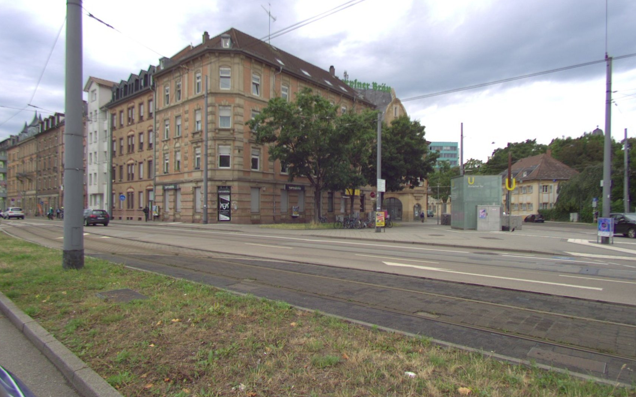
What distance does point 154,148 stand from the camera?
1595 inches

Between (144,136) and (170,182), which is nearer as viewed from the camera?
(170,182)

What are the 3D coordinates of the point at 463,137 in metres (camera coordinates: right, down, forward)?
(19.11, -7.75, 49.61)

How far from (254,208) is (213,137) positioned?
7.42 meters

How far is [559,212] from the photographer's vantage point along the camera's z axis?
62456 millimetres

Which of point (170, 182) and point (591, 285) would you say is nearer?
point (591, 285)

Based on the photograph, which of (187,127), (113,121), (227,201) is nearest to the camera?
(187,127)

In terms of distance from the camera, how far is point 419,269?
950 centimetres

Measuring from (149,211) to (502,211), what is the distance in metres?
35.4

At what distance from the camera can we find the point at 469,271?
9.25 metres

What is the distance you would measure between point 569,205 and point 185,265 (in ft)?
213

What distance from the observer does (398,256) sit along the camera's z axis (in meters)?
12.8

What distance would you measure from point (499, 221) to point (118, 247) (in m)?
24.4

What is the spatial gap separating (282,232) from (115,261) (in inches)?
594

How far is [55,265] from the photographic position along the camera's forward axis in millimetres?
9172

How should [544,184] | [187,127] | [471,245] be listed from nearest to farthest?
1. [471,245]
2. [187,127]
3. [544,184]

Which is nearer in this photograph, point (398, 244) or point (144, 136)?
point (398, 244)

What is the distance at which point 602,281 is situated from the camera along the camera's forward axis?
8291 millimetres

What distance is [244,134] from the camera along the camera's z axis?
34.6 m

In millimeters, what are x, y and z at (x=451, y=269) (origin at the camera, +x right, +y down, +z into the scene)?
(3405, 1776, 9581)

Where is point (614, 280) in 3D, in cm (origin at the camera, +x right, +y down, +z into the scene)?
(645, 175, 819)

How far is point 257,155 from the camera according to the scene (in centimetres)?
3602

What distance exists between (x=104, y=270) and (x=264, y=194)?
2801cm
